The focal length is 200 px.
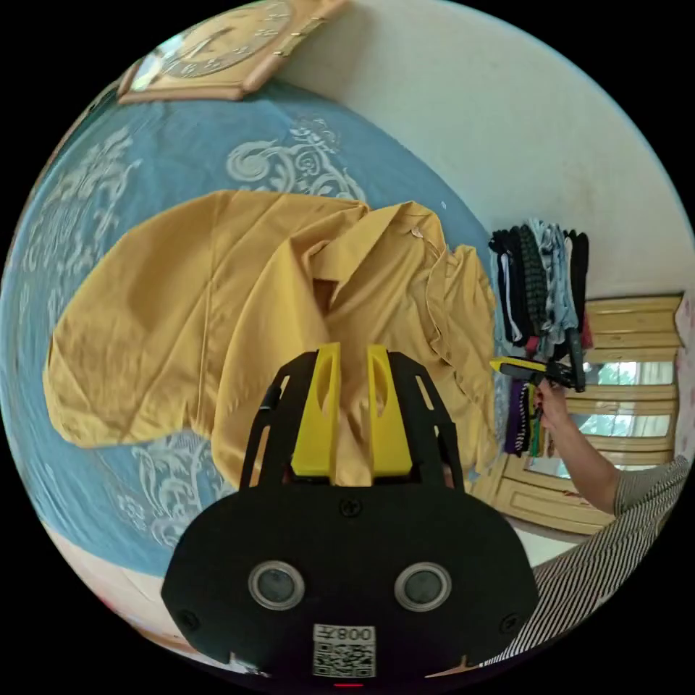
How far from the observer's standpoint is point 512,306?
0.621m

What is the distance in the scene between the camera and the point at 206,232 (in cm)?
18.6

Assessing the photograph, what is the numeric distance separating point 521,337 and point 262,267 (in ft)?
2.889

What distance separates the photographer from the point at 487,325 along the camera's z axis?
54.0cm

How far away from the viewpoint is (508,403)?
78.0 centimetres

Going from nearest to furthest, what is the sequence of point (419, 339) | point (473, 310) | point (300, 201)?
point (300, 201), point (419, 339), point (473, 310)

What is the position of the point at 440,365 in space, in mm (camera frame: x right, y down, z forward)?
(202, 26, 425)

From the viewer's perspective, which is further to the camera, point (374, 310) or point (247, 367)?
point (374, 310)

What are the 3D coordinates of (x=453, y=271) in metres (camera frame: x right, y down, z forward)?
(0.258, -0.203, 0.442)

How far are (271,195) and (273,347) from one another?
0.217 meters

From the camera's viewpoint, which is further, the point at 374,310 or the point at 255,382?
the point at 374,310

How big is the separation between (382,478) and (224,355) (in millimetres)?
218

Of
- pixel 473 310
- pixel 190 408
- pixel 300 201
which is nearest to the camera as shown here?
pixel 190 408

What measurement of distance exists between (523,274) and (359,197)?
0.678m

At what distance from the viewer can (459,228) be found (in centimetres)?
52.3

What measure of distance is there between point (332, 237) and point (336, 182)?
134mm

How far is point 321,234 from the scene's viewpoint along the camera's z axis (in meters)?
0.270

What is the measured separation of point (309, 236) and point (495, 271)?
0.800 m

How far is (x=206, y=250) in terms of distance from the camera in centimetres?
19.1

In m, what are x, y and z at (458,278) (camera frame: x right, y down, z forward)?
(0.283, -0.194, 0.462)

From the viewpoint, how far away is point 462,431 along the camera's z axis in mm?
501

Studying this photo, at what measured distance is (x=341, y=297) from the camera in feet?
0.931

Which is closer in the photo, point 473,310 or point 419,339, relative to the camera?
point 419,339
